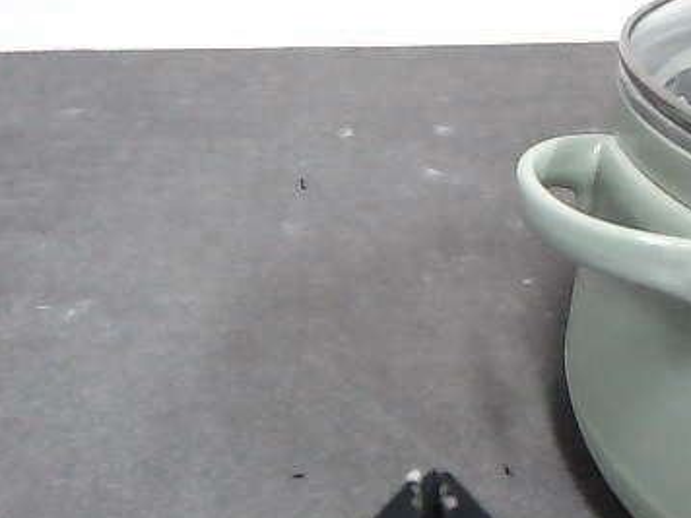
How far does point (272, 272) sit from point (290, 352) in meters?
0.07

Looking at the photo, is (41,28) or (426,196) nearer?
(426,196)

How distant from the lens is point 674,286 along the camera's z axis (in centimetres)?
19.5

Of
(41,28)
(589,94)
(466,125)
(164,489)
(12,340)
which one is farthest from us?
(41,28)

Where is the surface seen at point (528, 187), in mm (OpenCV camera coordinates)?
(46, -18, 219)

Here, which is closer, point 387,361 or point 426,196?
point 387,361

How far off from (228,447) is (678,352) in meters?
0.17

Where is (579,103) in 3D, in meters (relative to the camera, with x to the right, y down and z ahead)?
(0.167, -0.111, 0.628)

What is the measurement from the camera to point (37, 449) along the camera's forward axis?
329mm

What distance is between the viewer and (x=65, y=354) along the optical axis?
38.1 cm

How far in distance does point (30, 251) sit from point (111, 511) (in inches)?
7.84

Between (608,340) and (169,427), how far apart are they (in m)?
0.17

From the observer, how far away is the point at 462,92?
654 millimetres

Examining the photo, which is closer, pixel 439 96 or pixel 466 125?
pixel 466 125

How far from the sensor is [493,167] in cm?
53.7

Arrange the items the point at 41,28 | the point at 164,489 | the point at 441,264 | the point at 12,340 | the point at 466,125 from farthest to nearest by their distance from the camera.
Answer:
the point at 41,28, the point at 466,125, the point at 441,264, the point at 12,340, the point at 164,489

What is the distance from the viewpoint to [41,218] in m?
0.49

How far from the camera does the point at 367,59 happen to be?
2.377ft

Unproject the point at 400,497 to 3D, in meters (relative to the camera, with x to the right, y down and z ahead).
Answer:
(0.007, 0.033, 0.118)

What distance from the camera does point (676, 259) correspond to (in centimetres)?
19.2

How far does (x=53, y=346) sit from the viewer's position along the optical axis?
0.39m

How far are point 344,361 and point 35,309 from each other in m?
0.15

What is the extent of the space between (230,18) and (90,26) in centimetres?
11.0
